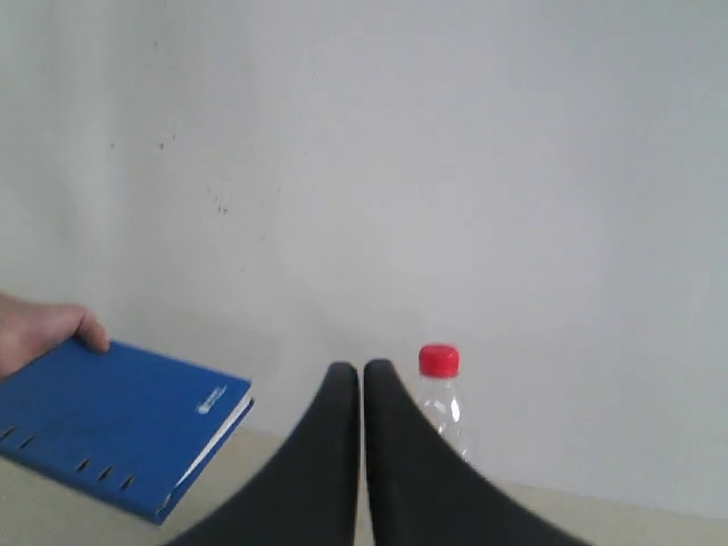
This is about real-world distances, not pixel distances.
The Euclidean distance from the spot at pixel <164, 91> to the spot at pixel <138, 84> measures 4.8 centimeters.
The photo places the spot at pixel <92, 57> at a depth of 84.1 centimeters.
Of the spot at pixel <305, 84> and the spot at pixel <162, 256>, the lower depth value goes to the spot at pixel <305, 84>.
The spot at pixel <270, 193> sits 76.3 centimeters from the camera.
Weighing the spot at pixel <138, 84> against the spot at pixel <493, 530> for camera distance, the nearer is the spot at pixel <493, 530>.
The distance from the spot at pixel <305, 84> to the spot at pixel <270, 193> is 15.2 centimeters.
